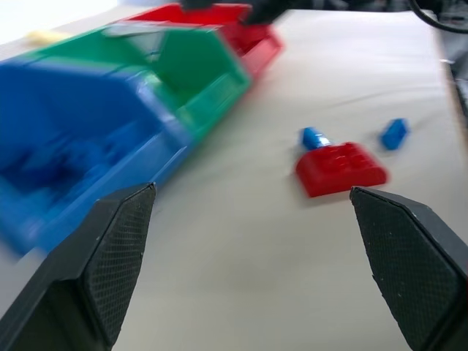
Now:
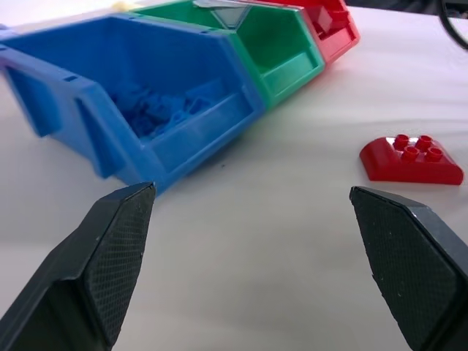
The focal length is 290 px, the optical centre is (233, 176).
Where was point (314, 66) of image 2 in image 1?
[239, 83]
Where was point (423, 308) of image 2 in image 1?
on the gripper
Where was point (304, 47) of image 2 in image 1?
[226, 68]
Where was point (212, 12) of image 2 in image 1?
[127, 39]
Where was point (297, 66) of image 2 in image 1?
[221, 87]
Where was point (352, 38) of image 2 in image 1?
[277, 47]
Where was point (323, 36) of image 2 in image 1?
[247, 49]
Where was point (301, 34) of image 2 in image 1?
[223, 53]
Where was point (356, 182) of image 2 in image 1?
[298, 200]
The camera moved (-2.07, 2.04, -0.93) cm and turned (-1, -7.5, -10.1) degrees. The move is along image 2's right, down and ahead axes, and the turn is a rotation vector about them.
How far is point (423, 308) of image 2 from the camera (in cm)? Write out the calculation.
Same point in image 1: it moves with the camera, so can't triangulate
Depth ≈ 6.4 cm
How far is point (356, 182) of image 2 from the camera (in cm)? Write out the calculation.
Same point in image 1: (298, 200)
Lens distortion: small
With the camera's turn undone = (298, 200) rotated by (1, 7.5, 10.1) degrees = (334, 211)
Shift in y = 211 - 182 = 29 px
Pixels from centre = 211 - 176 = 35 px
Depth = (focal length · move down - pixels from centre · move ahead) / shift = (290 · 2.04 - 35 · (-0.93)) / 29 = (591.6 - (-32.55)) / 29 = 624.15 / 29 = 21.5 cm
